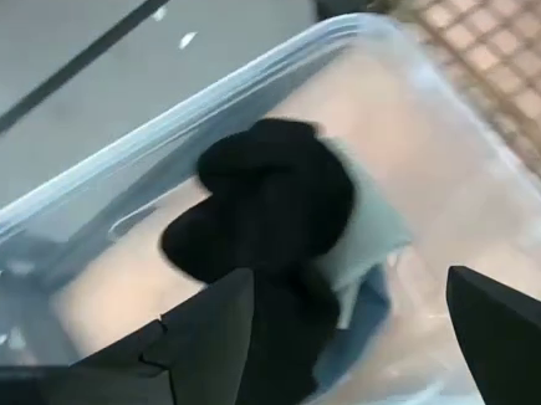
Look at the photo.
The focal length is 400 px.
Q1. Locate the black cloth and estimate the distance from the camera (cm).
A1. (271,199), 19.6cm

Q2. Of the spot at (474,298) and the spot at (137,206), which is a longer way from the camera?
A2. The spot at (137,206).

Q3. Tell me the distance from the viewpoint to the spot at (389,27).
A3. About 18.8cm.

